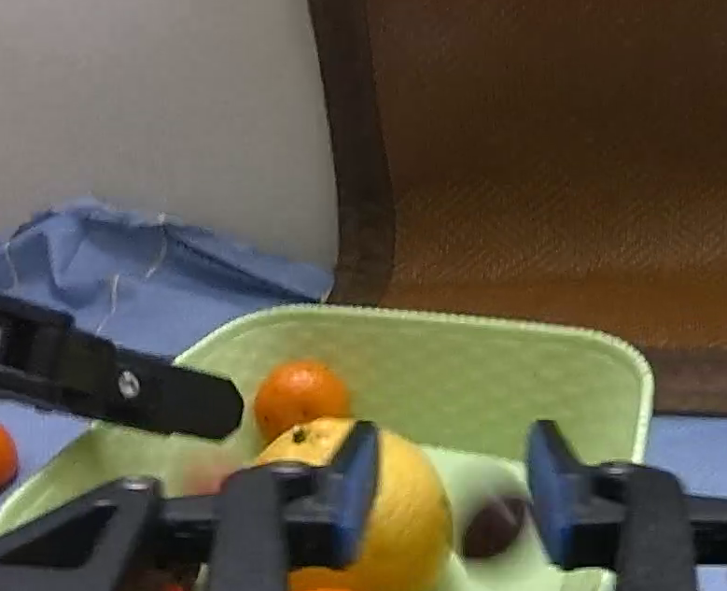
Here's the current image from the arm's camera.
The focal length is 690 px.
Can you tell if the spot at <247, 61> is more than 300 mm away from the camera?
yes
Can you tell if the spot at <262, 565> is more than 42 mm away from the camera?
yes
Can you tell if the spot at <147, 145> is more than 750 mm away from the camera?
no
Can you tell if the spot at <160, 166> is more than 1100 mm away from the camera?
no
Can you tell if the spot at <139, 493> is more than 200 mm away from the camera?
no
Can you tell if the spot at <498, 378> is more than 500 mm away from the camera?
no
